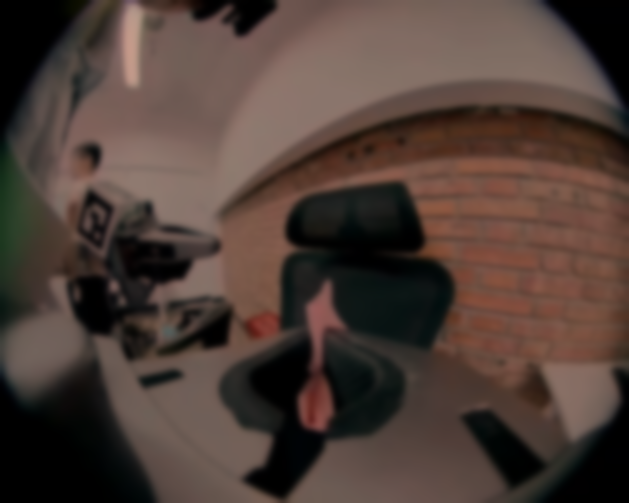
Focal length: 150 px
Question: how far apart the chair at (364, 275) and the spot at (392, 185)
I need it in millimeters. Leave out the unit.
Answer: 298

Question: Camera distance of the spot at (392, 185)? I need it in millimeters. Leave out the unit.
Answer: 340

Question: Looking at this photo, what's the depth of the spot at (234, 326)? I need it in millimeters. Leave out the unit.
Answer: 1725

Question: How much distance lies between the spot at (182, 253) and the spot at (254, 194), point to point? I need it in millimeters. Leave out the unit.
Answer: 1419

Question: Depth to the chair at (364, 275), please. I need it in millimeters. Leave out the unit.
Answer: 491

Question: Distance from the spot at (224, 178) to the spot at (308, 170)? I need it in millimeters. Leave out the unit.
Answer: 1519

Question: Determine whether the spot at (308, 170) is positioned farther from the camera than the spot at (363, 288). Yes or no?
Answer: yes

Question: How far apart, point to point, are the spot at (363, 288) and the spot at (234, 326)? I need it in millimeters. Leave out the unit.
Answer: 2004

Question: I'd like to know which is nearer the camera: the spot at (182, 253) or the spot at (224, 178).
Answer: spot at (182, 253)

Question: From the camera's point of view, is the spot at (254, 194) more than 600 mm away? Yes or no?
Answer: yes

